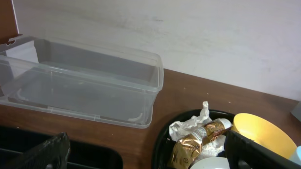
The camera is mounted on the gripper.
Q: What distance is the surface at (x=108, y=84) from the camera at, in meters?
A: Estimated at 0.27 meters.
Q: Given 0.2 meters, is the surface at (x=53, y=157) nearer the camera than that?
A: Yes.
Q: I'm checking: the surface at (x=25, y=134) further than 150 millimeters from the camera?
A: Yes.
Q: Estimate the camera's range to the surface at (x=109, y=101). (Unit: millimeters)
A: It's roughly 312 millimeters from the lens.
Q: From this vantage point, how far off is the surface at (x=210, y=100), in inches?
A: Estimated at 20 inches.
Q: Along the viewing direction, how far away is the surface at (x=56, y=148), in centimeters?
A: Close to 8 centimeters.
